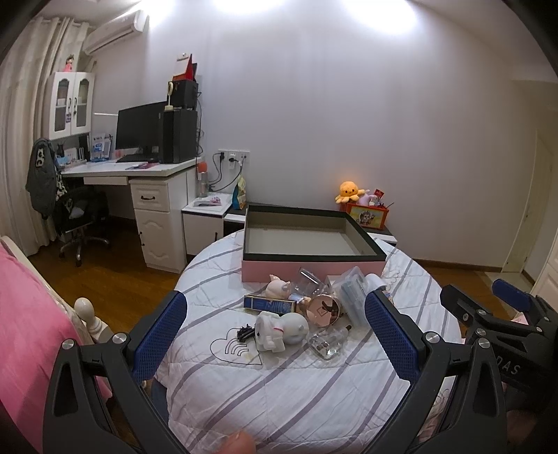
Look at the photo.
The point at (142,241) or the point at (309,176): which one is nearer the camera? point at (142,241)
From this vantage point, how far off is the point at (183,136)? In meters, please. 1.25
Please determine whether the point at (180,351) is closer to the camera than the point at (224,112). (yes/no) Yes
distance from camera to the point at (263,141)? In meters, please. 1.47
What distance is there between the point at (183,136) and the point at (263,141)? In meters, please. 0.58
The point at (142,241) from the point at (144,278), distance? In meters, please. 0.26
